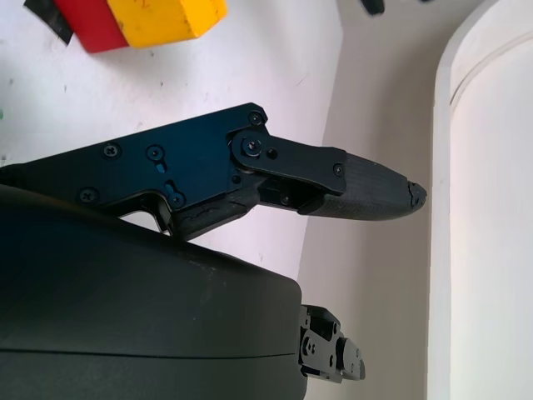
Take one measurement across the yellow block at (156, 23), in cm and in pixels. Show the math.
Real size ≈ 5.8 cm
Edges: (118, 23), (215, 23)
Size in pixels = 215 − 118 = 97 px
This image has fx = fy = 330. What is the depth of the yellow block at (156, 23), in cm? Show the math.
Distance = focal length × real size ÷ size in pixels = 330 × 5.8 ÷ 97 = 19.7 cm
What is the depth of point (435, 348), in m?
0.605
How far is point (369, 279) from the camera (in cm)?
77.0
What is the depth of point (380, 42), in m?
1.109
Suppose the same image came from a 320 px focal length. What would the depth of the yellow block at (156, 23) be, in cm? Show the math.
Distance = focal length × real size ÷ size in pixels = 320 × 5.8 ÷ 97 = 19.1 cm
